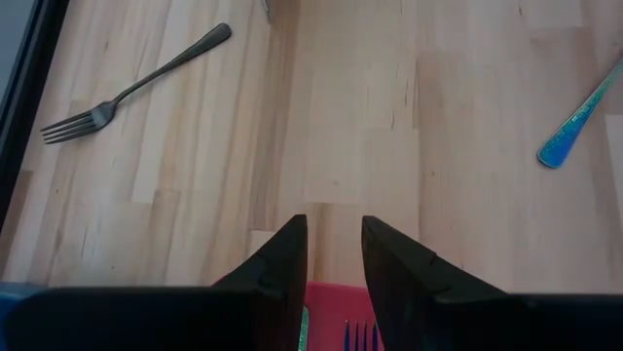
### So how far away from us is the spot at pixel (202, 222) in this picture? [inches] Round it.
I'd estimate 11 in.

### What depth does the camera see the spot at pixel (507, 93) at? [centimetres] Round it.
I'd say 26 cm.

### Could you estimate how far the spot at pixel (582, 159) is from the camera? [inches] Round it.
Estimated at 9 in.

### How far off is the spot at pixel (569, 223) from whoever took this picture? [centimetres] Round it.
Looks like 23 cm.

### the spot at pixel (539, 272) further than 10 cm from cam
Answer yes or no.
yes

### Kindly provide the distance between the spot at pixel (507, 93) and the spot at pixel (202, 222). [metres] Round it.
Close to 0.28 m.

